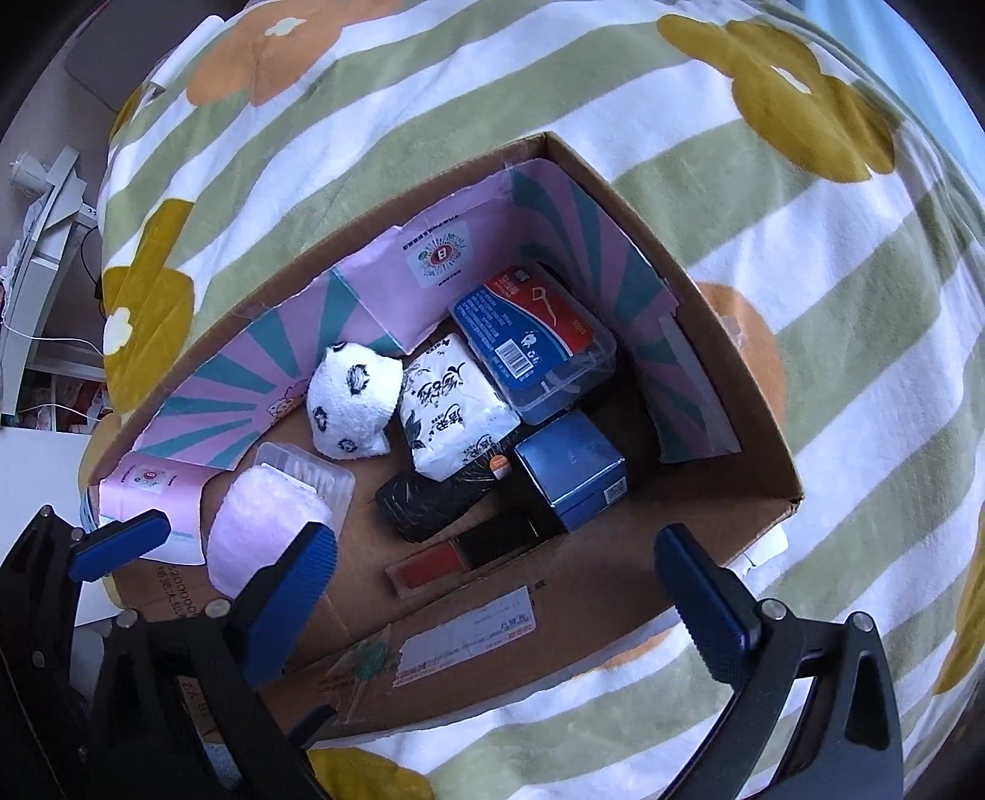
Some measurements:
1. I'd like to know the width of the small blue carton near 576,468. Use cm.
3.5 centimeters
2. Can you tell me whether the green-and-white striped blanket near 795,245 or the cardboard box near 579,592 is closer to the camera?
the cardboard box
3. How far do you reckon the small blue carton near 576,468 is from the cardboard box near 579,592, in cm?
5.1 centimeters
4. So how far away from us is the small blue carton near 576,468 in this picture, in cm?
15.1 centimeters
